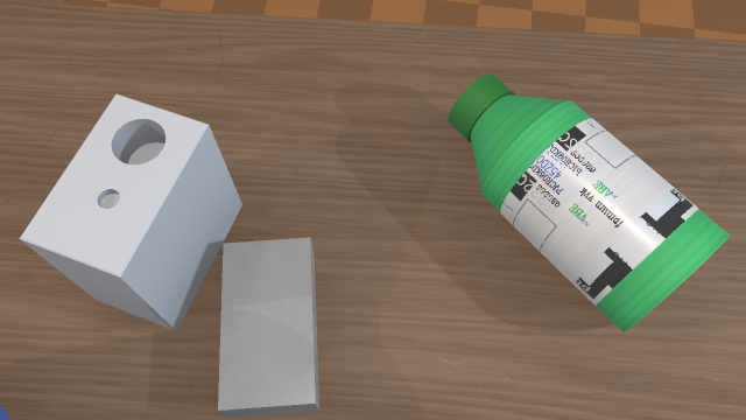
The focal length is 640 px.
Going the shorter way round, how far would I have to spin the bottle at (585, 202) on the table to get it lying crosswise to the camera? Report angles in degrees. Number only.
50
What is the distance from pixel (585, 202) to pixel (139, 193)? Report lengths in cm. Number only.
17
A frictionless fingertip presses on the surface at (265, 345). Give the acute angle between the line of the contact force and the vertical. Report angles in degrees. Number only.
0
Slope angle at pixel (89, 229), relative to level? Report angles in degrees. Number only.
0
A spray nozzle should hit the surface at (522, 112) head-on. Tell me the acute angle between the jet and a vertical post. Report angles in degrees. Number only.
33
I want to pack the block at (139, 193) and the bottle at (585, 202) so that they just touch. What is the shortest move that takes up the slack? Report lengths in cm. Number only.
10
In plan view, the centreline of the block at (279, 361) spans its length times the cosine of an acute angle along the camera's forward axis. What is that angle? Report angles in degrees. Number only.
4
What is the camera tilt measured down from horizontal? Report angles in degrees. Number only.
64
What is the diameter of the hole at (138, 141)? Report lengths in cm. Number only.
2
